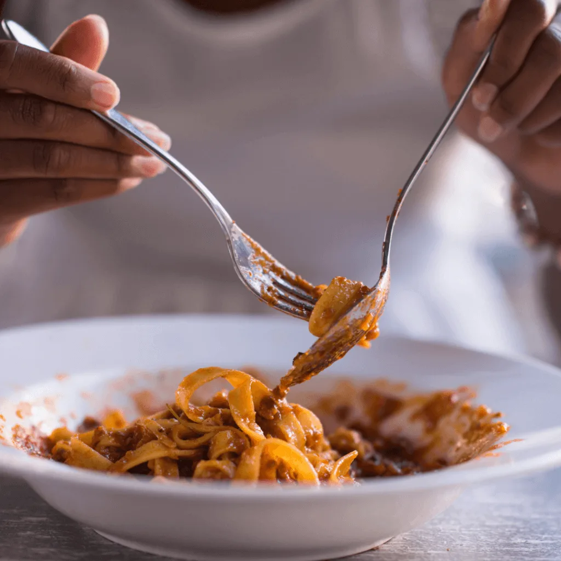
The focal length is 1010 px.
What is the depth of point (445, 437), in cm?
46.0
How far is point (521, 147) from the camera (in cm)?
60.3
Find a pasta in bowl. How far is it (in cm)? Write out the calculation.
Position in the image: (280, 434)
Edge pixels: (17, 441), (505, 430)
Size in pixels = sqrt((505 - 17)^2 + (441 - 430)^2) = 488 px
Physical size ≈ 20.0 cm
Depth = focal length * physical size / size in pixels = 1010 * 20.0 / 488 = 41.4 cm
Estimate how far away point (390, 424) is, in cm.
48.8
